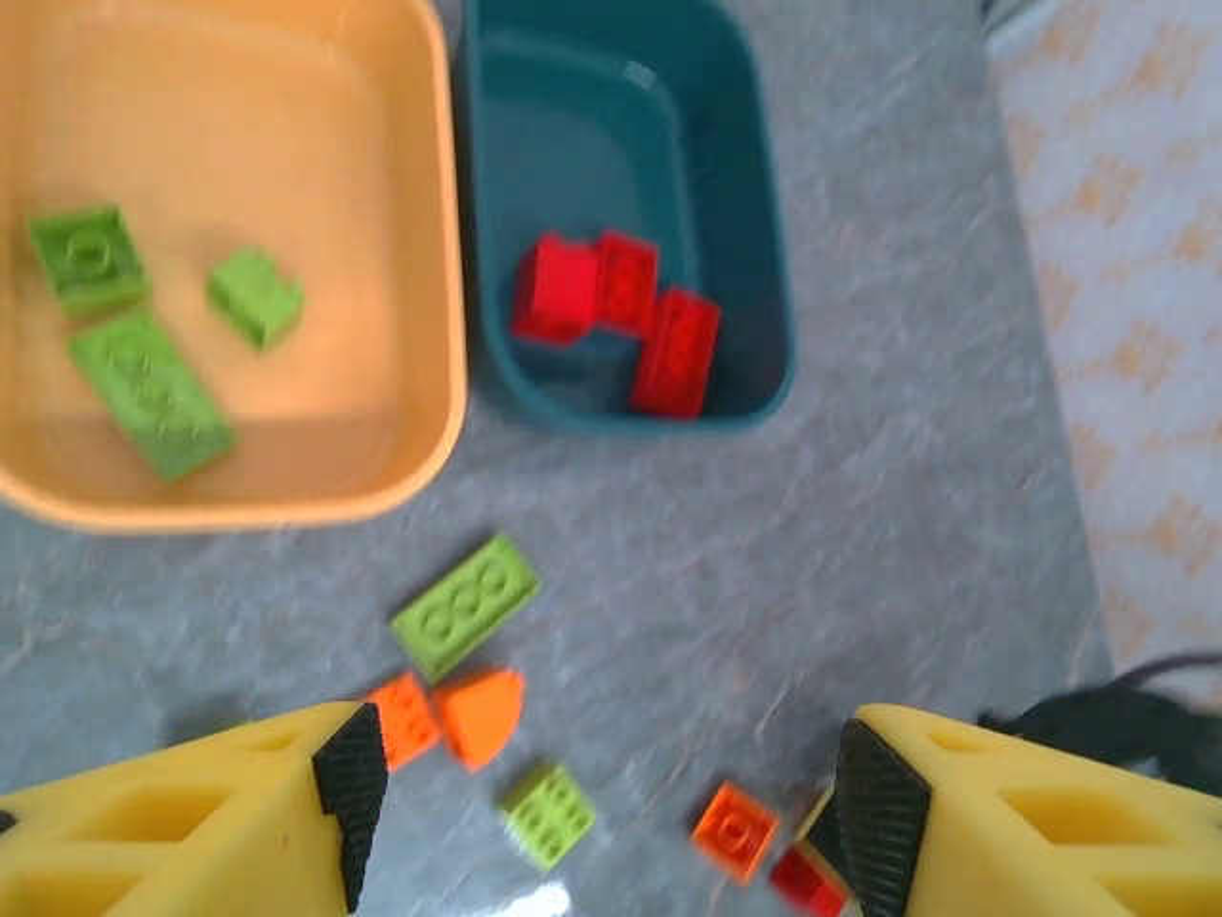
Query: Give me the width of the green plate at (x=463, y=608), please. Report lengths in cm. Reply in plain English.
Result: The width across the green plate at (x=463, y=608) works out to 3 cm.
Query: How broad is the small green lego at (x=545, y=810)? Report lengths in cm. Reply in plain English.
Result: The estimated width of the small green lego at (x=545, y=810) is 3 cm.
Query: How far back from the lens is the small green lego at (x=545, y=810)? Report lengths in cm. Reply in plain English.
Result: Along the camera's viewing axis, the small green lego at (x=545, y=810) is 33 cm out.
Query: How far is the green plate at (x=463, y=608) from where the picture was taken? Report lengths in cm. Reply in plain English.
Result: The distance between the lens and the green plate at (x=463, y=608) is 34 cm.
